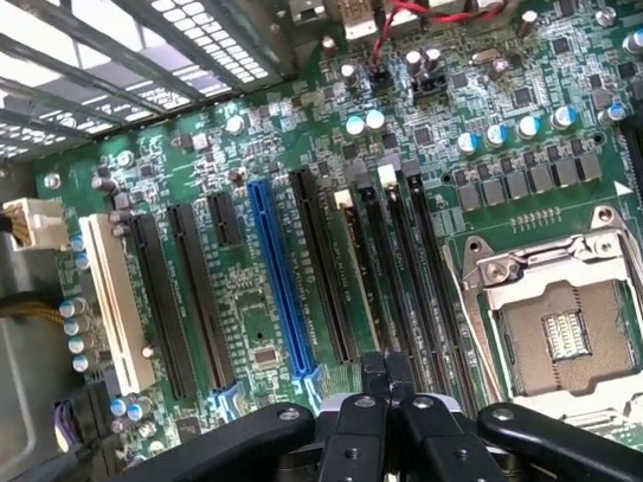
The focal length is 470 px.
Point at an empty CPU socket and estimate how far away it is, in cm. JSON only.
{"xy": [561, 329], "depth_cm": 20.1}
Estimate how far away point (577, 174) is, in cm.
20.0
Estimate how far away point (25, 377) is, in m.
0.210
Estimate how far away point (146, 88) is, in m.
0.191
